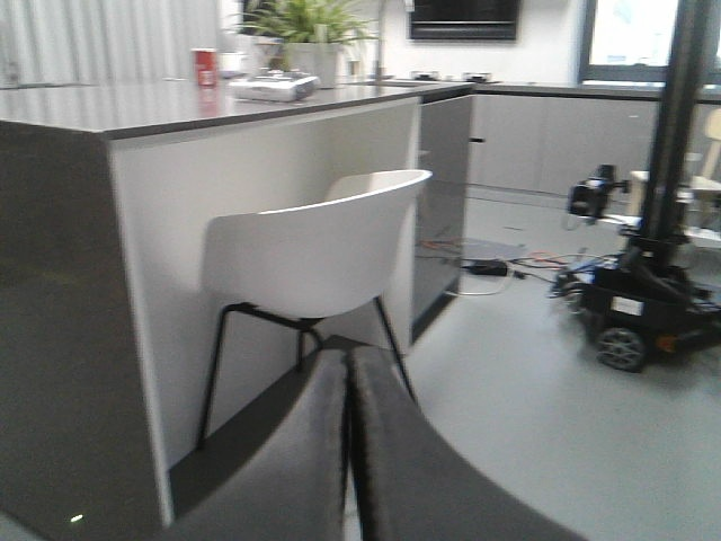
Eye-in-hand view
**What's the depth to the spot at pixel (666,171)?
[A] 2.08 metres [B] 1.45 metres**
A

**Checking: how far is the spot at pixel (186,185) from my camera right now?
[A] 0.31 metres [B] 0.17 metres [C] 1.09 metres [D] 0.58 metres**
C

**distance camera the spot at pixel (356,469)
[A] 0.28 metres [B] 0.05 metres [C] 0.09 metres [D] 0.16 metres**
C

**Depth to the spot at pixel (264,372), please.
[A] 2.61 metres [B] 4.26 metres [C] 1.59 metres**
C

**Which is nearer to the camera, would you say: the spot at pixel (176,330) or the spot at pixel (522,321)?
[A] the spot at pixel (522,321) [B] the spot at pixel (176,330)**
B

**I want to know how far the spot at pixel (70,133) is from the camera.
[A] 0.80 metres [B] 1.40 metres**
A

